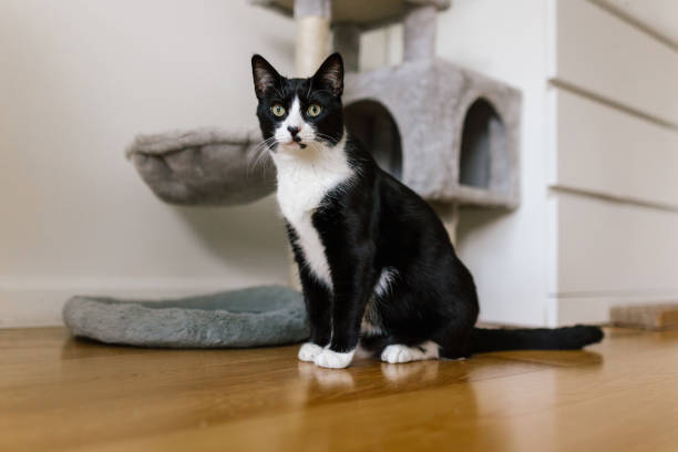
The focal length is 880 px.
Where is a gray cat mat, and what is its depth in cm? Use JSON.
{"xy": [194, 319], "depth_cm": 125.5}
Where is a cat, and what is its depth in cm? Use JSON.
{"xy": [368, 239], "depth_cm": 114.6}
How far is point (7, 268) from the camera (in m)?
1.472
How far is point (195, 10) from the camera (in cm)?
174.1
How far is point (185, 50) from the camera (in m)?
1.729
